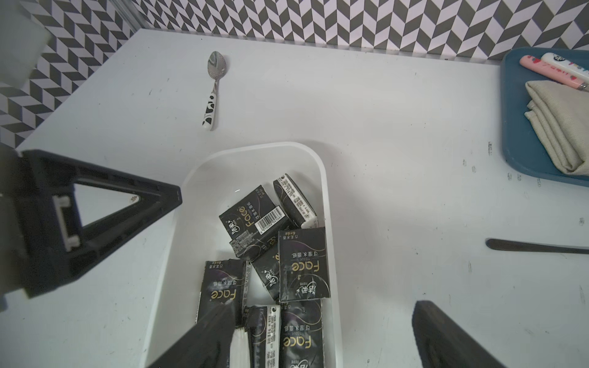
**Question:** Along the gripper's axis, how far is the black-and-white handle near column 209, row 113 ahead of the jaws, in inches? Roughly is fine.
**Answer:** Moving straight along its axis, the tool tip reaches the level of the black-and-white handle near column 209, row 113 after 12 in.

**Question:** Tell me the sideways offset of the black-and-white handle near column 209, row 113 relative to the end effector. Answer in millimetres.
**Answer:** The lateral move that lines the hand up with the black-and-white handle near column 209, row 113 is 169 mm to the left.

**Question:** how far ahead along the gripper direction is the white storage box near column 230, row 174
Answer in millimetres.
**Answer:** The remaining forward travel before the fingers are even with the white storage box near column 230, row 174 is 198 mm.

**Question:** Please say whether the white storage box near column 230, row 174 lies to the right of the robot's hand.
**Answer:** no

